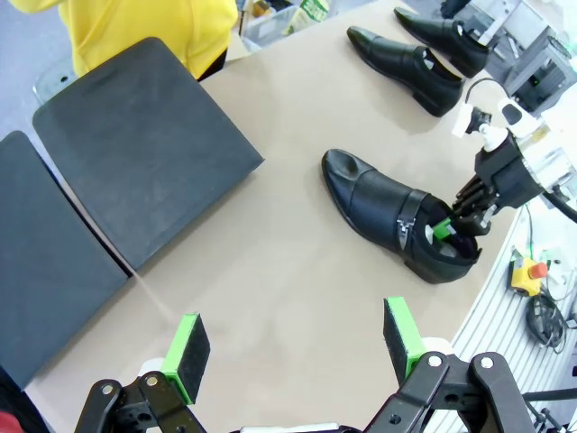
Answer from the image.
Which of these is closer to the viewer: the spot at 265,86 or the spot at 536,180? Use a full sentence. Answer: Comparing the spot at 265,86 with the spot at 536,180, the nearer to the camera is the spot at 536,180.
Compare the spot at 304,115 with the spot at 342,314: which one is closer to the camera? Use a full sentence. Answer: Between the spot at 304,115 and the spot at 342,314, the one more in the foreground is the spot at 342,314.
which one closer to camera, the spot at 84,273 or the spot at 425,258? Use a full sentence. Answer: In this photo, of the spot at 84,273 and the spot at 425,258, the one closer to the camera is the spot at 84,273.
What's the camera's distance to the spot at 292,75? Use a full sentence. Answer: The distance between the camera and the spot at 292,75 comes out to 56.6cm.
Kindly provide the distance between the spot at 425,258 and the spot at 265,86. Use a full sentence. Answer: A straight line from the spot at 425,258 to the spot at 265,86 would be 38.8cm long.
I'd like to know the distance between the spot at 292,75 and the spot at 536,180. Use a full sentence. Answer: The Euclidean distance from the spot at 292,75 to the spot at 536,180 measures 44.5cm.
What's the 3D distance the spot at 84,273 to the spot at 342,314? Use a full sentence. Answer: Going straight from the spot at 84,273 to the spot at 342,314 covers 33.5cm.
